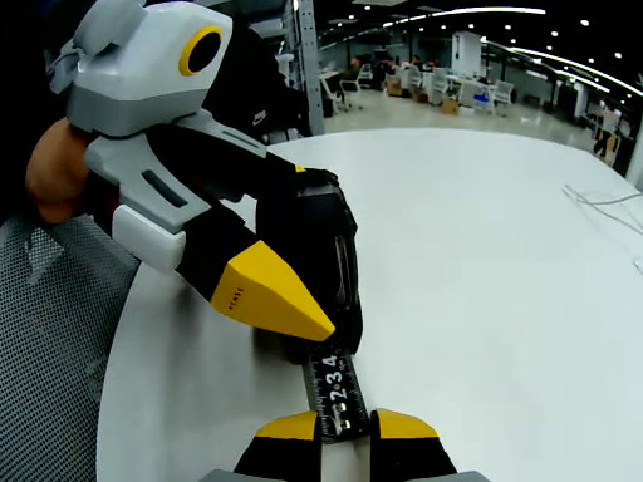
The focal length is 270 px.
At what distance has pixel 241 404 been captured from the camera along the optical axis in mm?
124

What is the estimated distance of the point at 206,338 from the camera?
0.16 m

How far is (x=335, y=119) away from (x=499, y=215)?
3.60 m

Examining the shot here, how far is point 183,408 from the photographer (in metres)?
0.12

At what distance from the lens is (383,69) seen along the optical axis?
4452 mm

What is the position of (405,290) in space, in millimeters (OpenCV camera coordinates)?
(56, 33, 170)

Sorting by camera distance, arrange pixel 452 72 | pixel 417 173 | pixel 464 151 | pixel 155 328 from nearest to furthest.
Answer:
pixel 155 328, pixel 417 173, pixel 464 151, pixel 452 72

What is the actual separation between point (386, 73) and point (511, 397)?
222.28 inches

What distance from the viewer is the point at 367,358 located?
0.453 feet

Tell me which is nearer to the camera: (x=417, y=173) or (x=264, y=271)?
(x=264, y=271)

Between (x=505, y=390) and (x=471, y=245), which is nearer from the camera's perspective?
(x=505, y=390)

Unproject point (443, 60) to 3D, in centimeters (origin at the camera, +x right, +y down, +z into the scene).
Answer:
(229.4, -378.8, 407.9)

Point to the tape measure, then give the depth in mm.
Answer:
(313, 242), 118 mm

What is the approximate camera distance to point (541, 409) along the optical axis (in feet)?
0.28

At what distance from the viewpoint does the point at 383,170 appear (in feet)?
1.06

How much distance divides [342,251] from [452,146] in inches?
14.81

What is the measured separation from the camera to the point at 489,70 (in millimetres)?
3831

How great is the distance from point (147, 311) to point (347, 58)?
579.0 cm
